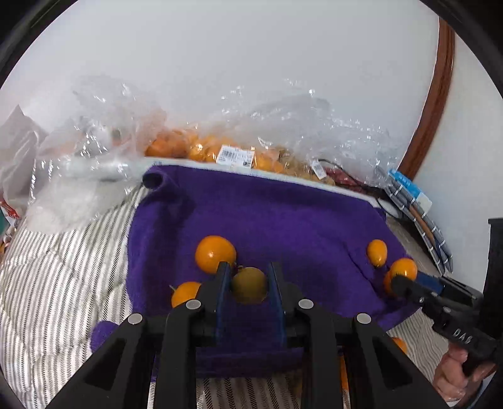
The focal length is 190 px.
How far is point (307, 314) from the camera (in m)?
0.069
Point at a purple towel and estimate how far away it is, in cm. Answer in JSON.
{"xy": [283, 220], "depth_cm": 24.6}
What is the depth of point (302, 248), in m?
0.217
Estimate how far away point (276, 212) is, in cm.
25.3
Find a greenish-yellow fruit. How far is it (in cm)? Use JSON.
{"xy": [249, 285], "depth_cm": 11.0}
